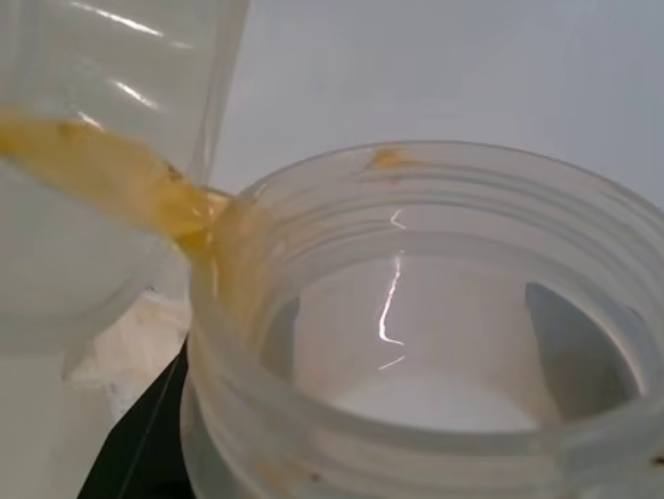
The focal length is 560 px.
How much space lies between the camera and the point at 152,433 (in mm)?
69

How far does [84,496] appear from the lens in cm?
6.4

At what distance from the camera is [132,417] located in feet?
0.235

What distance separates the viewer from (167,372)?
0.253 ft
